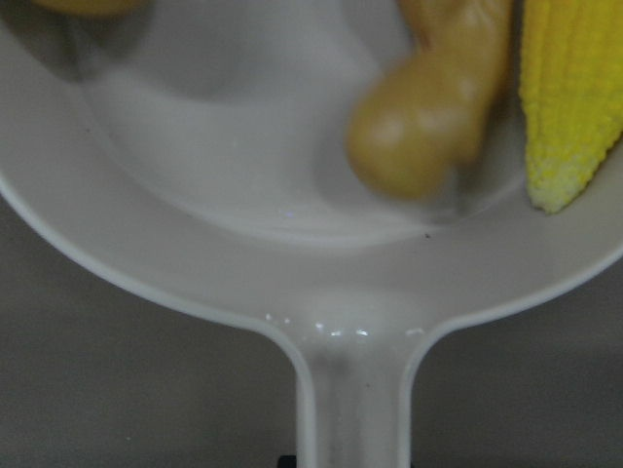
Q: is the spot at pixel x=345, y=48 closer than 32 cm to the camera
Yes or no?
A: Yes.
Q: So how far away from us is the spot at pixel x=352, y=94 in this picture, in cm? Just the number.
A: 17.6
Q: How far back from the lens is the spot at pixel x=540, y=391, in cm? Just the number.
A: 20.5
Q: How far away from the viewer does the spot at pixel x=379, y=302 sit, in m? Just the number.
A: 0.139
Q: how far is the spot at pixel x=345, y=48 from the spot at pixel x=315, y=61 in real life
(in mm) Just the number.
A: 12
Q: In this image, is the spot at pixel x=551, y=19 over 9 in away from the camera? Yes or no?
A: No.
